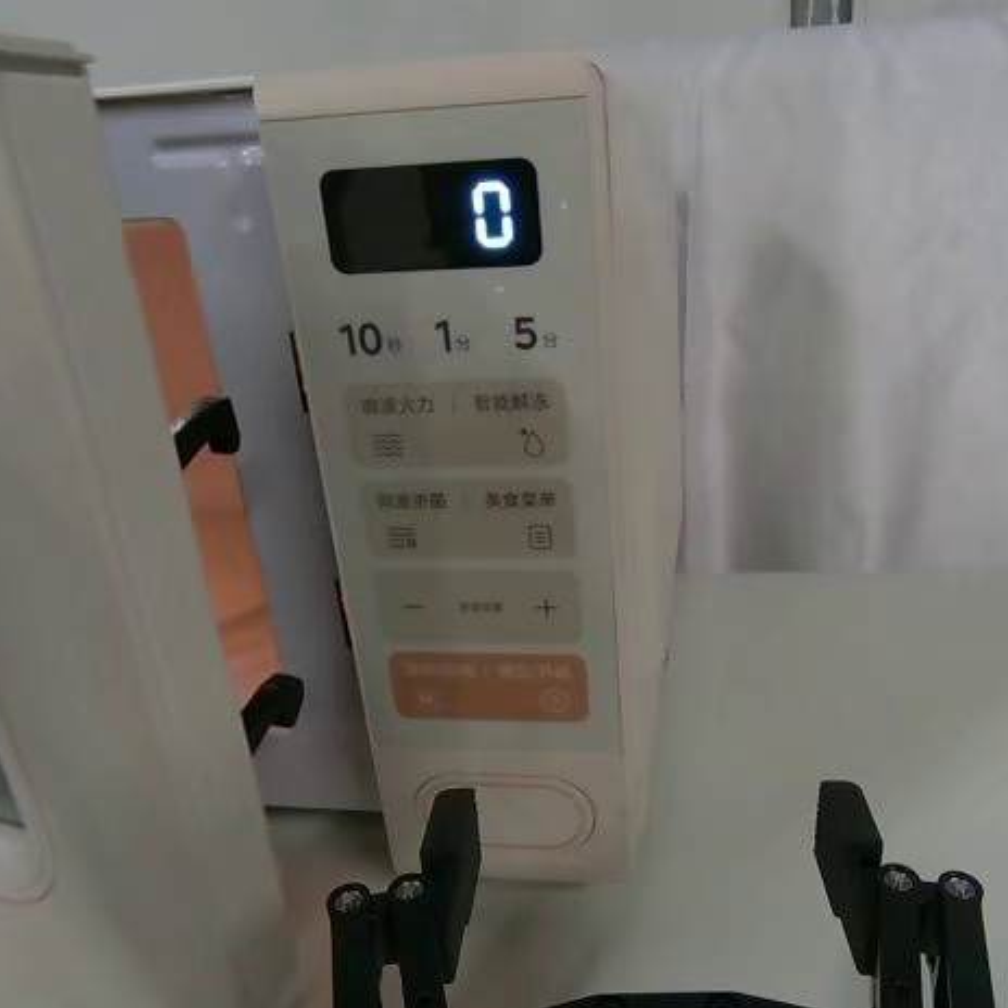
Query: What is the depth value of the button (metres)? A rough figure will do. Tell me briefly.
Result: In camera coordinates, the button has a depth of 0.27 metres.
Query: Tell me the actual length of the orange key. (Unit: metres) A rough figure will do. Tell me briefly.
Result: The longest measurement of the orange key is around 0.06 metres.
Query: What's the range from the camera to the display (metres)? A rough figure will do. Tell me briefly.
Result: From the lens, the display is about 0.20 metres away.
